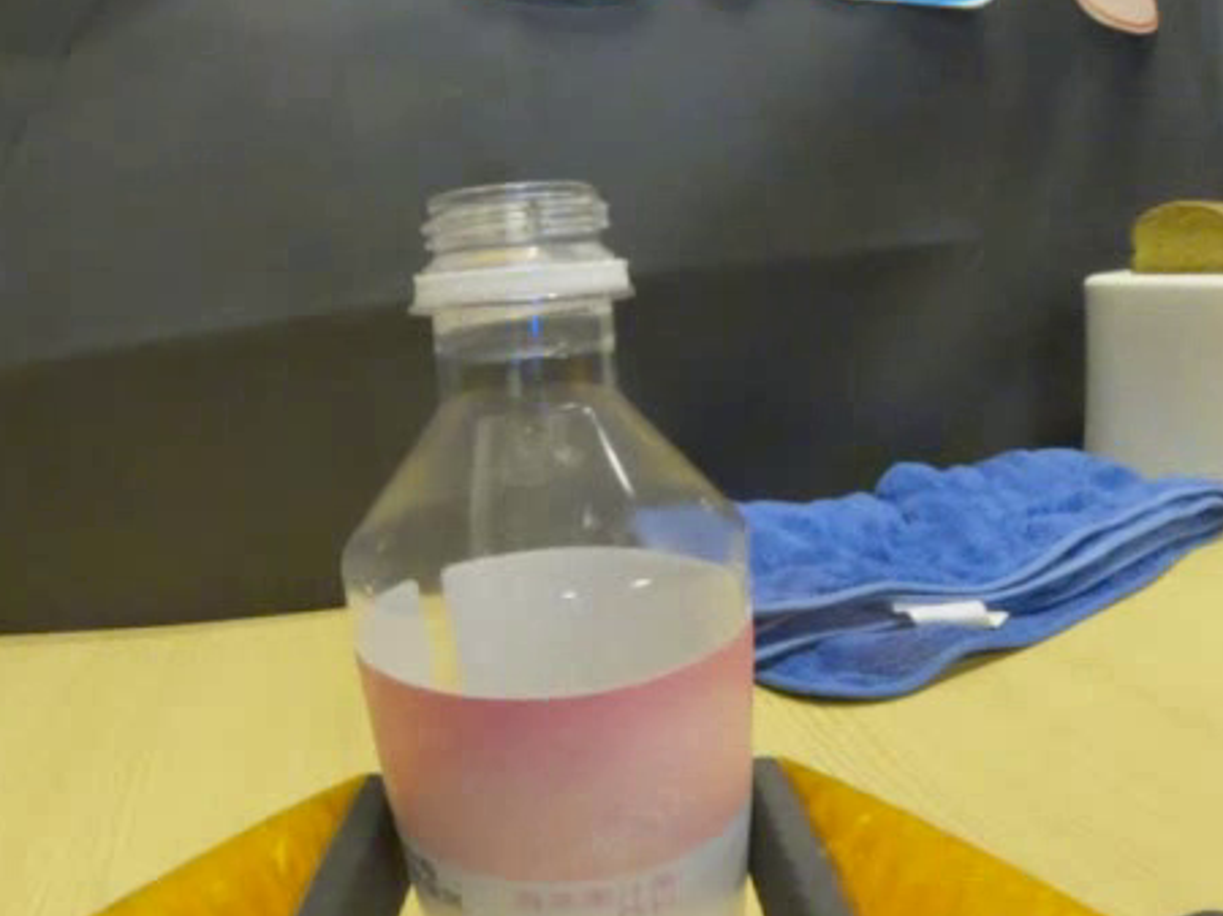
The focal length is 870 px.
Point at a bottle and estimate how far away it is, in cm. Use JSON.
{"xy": [542, 561], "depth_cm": 10.2}
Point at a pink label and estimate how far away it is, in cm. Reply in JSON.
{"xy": [555, 792], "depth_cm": 10.1}
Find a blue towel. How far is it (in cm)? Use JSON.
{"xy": [1039, 534], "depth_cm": 39.4}
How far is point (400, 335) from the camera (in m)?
0.447
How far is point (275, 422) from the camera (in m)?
0.439
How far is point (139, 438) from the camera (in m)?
0.425
